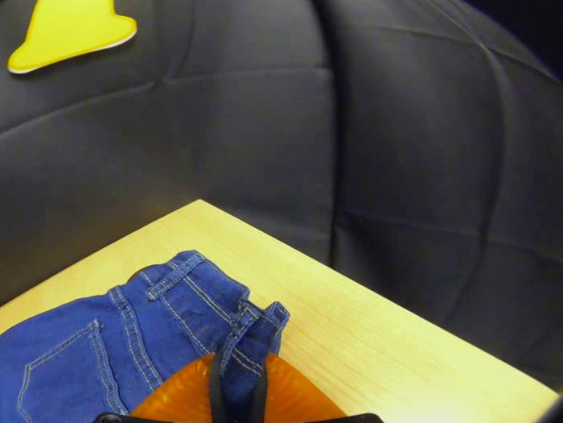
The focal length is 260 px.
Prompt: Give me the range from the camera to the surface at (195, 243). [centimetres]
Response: 29.2 cm

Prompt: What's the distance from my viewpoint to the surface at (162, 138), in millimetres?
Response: 296 mm

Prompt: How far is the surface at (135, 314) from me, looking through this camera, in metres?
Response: 0.155 m

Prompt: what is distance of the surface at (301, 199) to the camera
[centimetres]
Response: 46.4 cm

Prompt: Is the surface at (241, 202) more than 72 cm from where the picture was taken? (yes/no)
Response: no

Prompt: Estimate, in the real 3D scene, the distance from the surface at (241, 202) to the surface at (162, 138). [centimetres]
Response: 18.1 cm

